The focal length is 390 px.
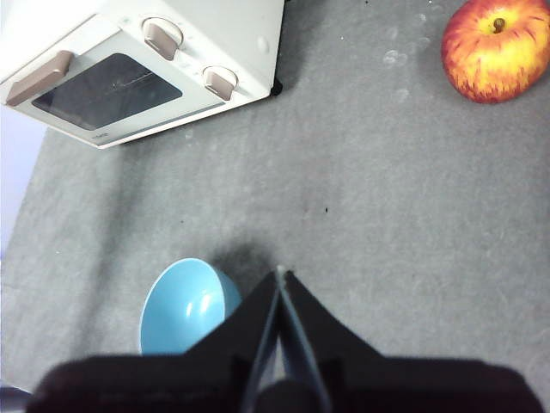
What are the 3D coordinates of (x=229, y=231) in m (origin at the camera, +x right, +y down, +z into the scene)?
(-0.062, 0.031, 0.451)

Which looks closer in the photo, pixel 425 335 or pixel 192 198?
pixel 425 335

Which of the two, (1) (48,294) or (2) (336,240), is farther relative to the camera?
(1) (48,294)

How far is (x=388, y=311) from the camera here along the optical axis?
314mm

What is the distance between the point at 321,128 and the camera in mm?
413

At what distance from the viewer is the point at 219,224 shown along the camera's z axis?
1.524ft

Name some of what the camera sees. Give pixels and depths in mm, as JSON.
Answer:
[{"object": "bowl", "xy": [188, 307], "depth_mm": 434}, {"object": "apple", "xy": [496, 50], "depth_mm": 273}]

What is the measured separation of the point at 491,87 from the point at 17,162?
0.953m

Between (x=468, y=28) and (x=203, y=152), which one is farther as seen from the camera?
(x=203, y=152)

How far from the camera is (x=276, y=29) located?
0.449 m

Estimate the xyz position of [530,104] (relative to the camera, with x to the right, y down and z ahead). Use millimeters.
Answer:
(192, -78, 300)

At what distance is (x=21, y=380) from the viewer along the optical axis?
2.062 ft

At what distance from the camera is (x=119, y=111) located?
1.727ft

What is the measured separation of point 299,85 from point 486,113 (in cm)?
21.0

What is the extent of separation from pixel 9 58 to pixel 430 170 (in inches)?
18.94

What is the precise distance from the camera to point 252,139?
0.474 meters

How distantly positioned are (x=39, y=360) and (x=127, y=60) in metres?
0.495

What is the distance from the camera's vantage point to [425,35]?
37.3cm
